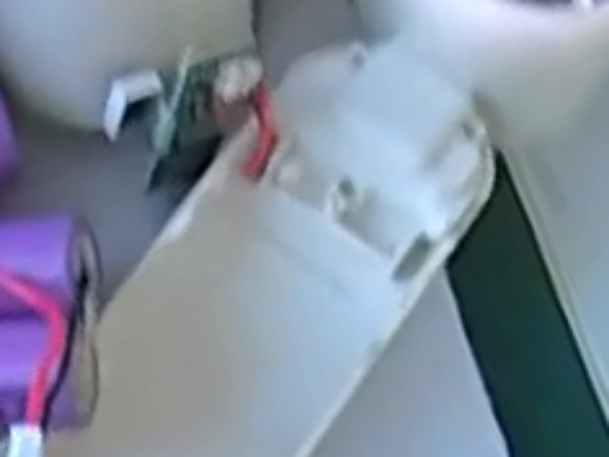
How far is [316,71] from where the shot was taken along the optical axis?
11.46 inches

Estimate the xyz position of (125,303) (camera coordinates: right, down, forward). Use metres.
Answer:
(-0.032, 0.013, 0.275)

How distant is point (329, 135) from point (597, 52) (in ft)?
0.166

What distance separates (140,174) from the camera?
290 mm

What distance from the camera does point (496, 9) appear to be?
11.02 inches

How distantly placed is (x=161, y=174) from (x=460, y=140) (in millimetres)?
55

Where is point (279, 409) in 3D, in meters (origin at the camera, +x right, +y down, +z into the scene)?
(-0.004, 0.031, 0.273)

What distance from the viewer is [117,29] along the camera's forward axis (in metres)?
0.270

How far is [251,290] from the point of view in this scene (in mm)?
284

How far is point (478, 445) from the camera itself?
0.288 m

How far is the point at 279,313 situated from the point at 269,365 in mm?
11

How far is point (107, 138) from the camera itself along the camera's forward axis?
28.6cm

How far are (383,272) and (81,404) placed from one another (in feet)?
0.211

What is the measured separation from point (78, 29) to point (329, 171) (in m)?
0.054

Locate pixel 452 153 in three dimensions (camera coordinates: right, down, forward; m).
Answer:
(0.027, -0.014, 0.287)

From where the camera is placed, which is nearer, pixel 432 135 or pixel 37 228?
pixel 37 228

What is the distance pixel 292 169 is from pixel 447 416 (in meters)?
0.052

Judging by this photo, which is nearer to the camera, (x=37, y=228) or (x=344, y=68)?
(x=37, y=228)

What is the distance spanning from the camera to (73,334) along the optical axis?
0.839ft

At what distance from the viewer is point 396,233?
11.47 inches
